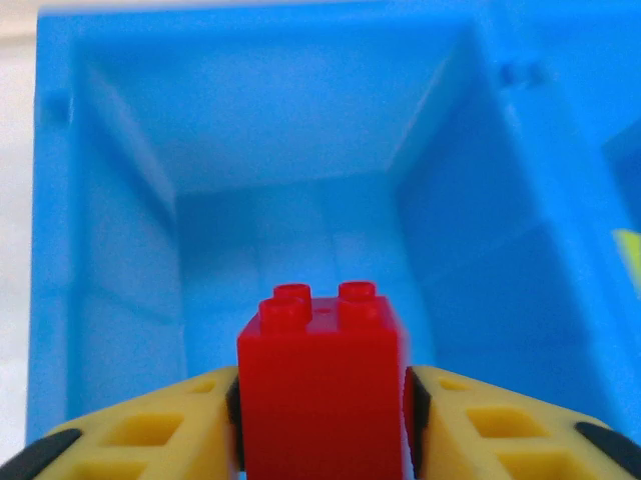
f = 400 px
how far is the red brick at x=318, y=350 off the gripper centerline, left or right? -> About 0.2cm to the left.
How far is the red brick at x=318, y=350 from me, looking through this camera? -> Close to 6.7cm.
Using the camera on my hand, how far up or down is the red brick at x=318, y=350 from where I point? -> Roughly 2.6cm up.
